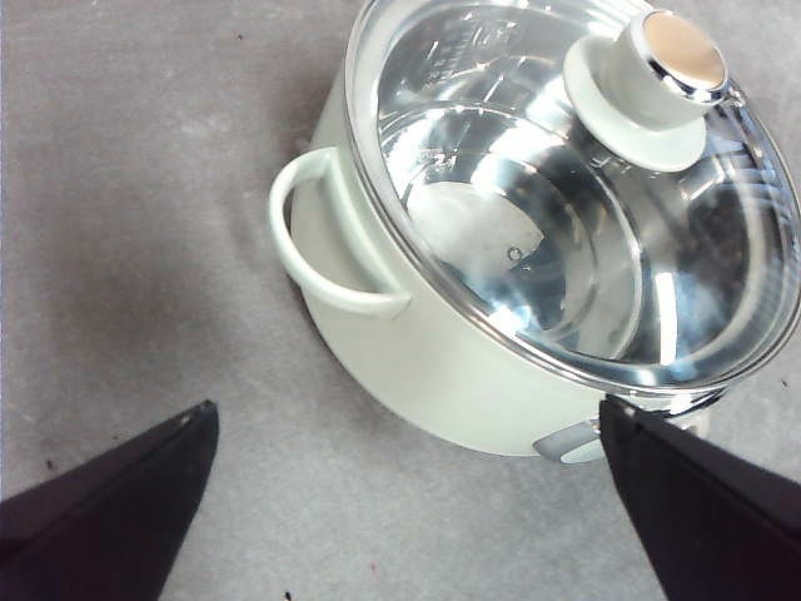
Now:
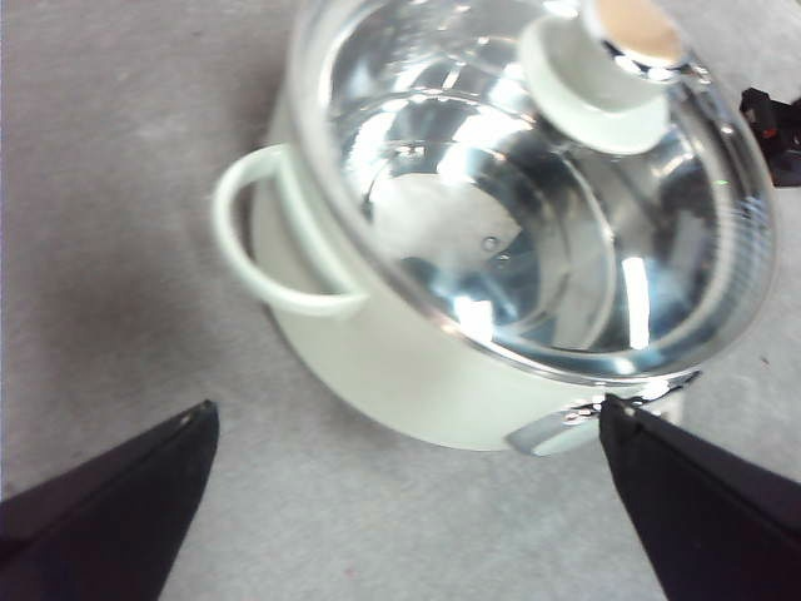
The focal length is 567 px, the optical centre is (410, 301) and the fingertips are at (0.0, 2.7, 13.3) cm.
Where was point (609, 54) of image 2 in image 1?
[656, 73]
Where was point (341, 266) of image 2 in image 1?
[385, 264]
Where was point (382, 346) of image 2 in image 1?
[420, 345]
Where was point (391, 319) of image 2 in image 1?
[432, 319]
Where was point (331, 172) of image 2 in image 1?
[381, 172]
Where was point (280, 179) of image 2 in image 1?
[331, 179]
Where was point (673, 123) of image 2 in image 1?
[707, 145]
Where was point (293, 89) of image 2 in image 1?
[348, 92]
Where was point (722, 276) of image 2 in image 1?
[752, 296]
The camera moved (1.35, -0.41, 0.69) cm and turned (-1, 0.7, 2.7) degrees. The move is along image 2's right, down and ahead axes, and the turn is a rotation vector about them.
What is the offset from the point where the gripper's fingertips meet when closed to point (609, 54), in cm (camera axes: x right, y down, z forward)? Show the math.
Match in image 1: (656, 73)
Lens distortion: small
Corrected for the turn = (656, 73) rotated by (1, -0.7, -2.7) degrees = (638, 51)
Disparity in x = 638 - 609 = 29 px
Pixels from centre = 638 - 410 = 228 px
Depth = (focal length × move right - pixels from centre × move ahead) / disparity = (567 × 1.35 - 228 × 0.69) / 29 = (765.45 - 157.32) / 29 = 608.13 / 29 = 21.0 cm
Right of the camera = (x - centre x) × depth / focal length = (609 - 410) × 21.0 / 567 = 7.4 cm
Down from the camera = (y - centre y) × depth / focal length = (54 - 301) × 21.0 / 567 = -9.1 cm
From the fingertips = (right, down, depth) - fingertips = (7.4, -9.1, 21.0) - (0.0, 2.7, 13.3) = (7.4, -11.8, 7.7) cm
Would the fingertips close on that exact spot? no
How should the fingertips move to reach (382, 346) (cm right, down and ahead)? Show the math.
Match in image 1: (420, 345)
Lens distortion: small
Corrected for the turn = (420, 345) rotated by (1, -0.7, -2.7) degrees = (415, 335)
Disparity in x = 415 - 382 = 33 px
Pixels from centre = 415 - 410 = 5 px
Depth = (focal length × move right - pixels from centre × move ahead) / disparity = (567 × 1.35 - 5 × 0.69) / 33 = (765.45 - 3.45) / 33 = 762 / 33 = 23.1 cm
Right of the camera = (x - centre x) × depth / focal length = (382 - 410) × 23.1 / 567 = -1.1 cm
Down from the camera = (y - centre y) × depth / focal length = (346 - 301) × 23.1 / 567 = 1.8 cm
From the fingertips = (right, down, depth) - fingertips = (-1.1, 1.8, 23.1) - (0.0, 2.7, 13.3) = (-1.1, -0.9, 9.8) cm
Would the fingertips close on that exact spot? no
